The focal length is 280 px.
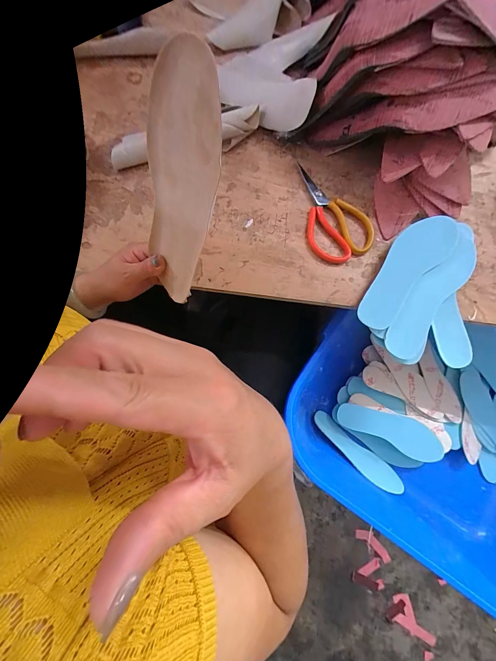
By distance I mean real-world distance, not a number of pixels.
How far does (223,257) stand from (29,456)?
0.352 meters

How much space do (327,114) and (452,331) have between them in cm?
38.6

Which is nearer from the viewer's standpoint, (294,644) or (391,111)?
(391,111)

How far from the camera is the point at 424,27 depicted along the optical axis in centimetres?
35.4

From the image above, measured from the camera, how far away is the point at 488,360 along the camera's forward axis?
25.27 inches

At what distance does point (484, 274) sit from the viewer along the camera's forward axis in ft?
1.509

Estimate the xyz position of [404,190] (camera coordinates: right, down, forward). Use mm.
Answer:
(254, -227, 459)

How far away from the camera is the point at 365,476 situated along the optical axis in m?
0.571

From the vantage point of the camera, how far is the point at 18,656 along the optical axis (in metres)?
0.103

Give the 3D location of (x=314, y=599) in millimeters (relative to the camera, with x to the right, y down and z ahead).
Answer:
(216, 878, 925)

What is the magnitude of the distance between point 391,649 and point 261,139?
1475 millimetres

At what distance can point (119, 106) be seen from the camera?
1.667 ft

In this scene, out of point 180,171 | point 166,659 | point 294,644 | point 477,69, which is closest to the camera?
point 166,659

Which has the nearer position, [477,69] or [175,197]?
[175,197]

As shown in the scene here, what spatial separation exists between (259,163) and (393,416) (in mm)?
565

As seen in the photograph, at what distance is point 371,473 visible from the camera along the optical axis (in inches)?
22.74

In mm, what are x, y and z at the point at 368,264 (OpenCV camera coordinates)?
(192, -105, 453)

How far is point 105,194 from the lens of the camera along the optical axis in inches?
18.39

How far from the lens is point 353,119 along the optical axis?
1.450 feet

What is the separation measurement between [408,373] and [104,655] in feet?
2.163

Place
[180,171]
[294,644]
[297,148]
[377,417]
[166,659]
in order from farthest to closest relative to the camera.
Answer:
1. [294,644]
2. [377,417]
3. [297,148]
4. [180,171]
5. [166,659]

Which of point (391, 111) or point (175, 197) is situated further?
point (391, 111)

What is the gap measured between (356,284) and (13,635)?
0.462 meters
